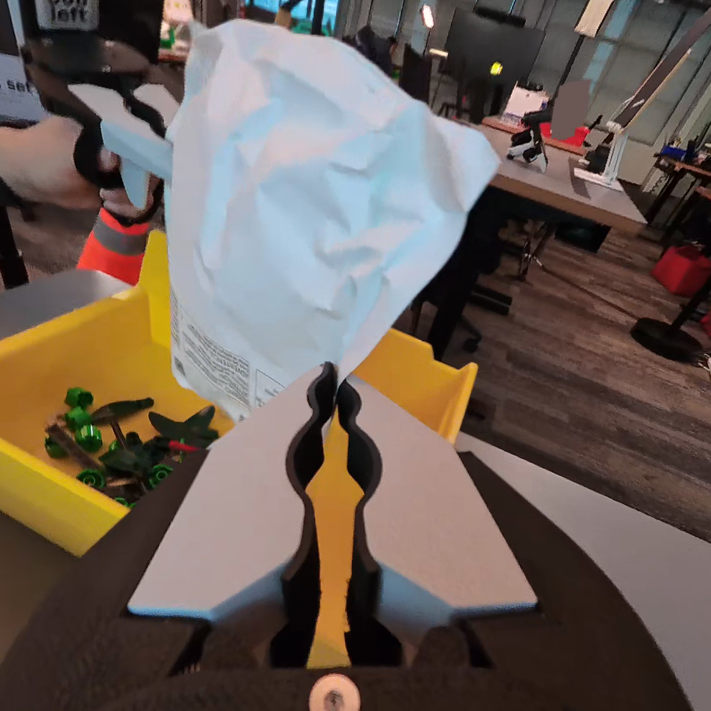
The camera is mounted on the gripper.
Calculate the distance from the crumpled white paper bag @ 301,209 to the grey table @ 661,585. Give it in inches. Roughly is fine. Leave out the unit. 14
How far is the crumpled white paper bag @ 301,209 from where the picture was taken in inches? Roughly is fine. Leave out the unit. 6
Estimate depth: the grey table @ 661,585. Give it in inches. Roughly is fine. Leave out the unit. 12
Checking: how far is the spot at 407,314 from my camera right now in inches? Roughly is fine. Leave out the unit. 87
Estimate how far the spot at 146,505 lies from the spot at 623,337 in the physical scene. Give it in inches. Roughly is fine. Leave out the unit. 121
